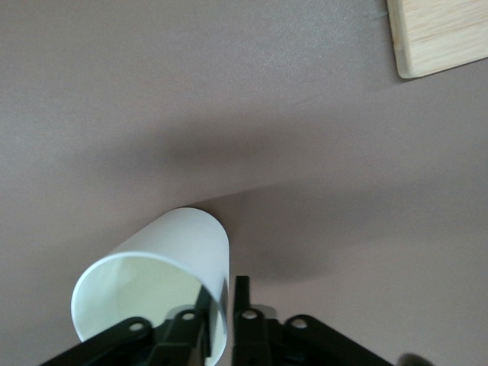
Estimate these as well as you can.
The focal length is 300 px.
> How far the fingers are from the cutting board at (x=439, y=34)? (Unit: inches) Roughly is fine.
roughly 7in
> How far the fingers are from the cup? (Unit: inches) Roughly is fine.
roughly 2in
